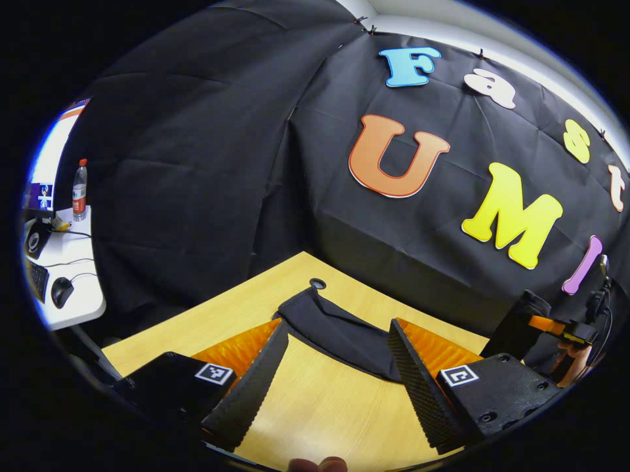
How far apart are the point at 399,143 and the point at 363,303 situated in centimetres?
61.8

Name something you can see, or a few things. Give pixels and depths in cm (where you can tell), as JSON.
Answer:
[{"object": "bottle", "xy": [80, 190]}, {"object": "white desk", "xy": [80, 288]}, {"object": "flat dark leg", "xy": [335, 327], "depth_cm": 45.5}, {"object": "keyboard", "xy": [37, 278]}]

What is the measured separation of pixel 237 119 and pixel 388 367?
37.91 inches

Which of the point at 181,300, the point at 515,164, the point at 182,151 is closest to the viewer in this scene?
the point at 515,164

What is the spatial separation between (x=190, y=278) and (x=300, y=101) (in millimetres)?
972

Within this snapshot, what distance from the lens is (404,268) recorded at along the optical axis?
659 millimetres

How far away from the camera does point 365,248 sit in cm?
71.4

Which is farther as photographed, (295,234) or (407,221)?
(295,234)

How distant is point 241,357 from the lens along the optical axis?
0.089 m

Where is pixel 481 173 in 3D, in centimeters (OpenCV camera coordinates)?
(52.4, -23.8, 48.9)

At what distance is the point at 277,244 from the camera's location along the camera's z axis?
91.7 centimetres

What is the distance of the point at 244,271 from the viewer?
97.1 centimetres

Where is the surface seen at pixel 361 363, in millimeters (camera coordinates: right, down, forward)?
(87, 304, 356)

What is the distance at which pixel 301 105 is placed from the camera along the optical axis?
0.692 meters

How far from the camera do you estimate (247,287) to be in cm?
51.0

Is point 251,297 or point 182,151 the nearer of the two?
point 251,297

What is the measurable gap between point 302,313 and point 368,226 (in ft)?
1.294

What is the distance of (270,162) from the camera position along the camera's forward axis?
792 mm
